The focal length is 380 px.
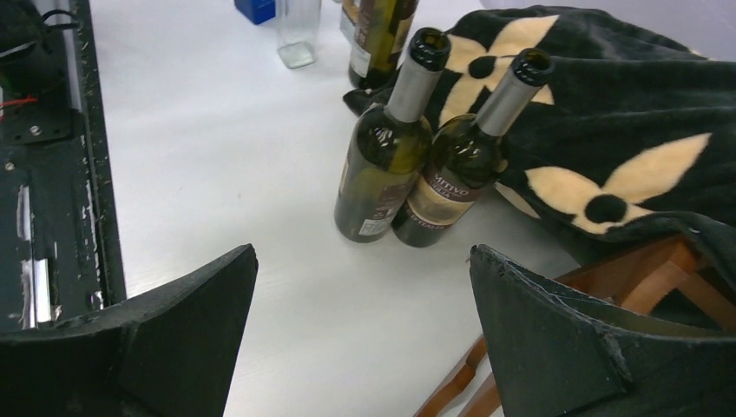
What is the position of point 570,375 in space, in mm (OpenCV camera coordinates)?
(42, 34, 76)

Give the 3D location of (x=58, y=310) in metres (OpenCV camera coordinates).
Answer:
(-0.326, 0.107, 0.394)

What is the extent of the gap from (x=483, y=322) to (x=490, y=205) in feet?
1.464

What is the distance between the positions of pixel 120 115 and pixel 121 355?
55.4 centimetres

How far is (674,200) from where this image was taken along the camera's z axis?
0.930 ft

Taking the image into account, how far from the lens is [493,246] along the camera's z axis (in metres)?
0.524

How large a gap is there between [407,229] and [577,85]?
23.6cm

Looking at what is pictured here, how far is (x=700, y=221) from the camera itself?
24.3cm

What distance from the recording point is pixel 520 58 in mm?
260

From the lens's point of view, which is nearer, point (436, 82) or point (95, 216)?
point (436, 82)

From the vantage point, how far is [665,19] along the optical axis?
19.86 inches

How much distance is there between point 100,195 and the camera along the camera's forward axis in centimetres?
45.7

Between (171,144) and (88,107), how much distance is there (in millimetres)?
126

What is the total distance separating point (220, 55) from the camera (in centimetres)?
58.8

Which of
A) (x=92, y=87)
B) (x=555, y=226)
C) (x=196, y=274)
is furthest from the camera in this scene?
(x=92, y=87)

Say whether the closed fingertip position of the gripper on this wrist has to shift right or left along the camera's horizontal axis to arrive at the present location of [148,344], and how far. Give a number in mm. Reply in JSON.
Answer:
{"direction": "left", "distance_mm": 43}

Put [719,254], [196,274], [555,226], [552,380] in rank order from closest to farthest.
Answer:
[552,380] → [196,274] → [719,254] → [555,226]

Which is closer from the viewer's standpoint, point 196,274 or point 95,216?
point 196,274

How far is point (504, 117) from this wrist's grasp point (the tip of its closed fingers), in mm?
202

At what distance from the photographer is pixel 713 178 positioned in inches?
10.57

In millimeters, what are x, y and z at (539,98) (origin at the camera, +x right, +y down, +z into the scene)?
(178, -114, 383)

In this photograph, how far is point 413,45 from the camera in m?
0.248

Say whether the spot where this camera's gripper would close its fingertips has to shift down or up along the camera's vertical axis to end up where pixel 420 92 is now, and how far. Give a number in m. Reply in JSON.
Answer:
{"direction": "up", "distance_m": 0.102}

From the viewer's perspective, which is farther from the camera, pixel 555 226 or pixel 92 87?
pixel 92 87

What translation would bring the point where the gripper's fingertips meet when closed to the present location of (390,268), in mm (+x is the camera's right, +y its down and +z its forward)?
(32, 58, 334)

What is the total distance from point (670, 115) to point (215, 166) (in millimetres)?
492

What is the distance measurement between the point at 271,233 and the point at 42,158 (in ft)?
0.968
